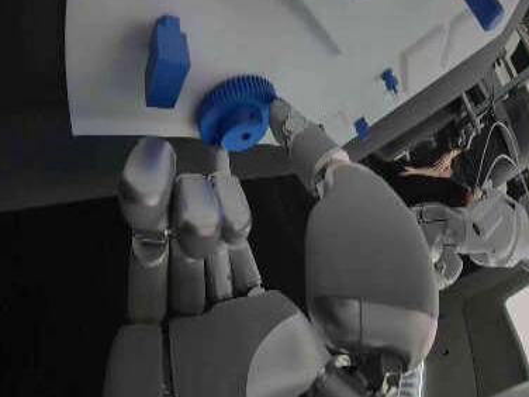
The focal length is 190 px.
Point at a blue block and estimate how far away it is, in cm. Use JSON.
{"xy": [168, 61], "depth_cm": 5.4}
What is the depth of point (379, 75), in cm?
16.5
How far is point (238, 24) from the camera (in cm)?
8.0
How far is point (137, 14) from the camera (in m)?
0.055
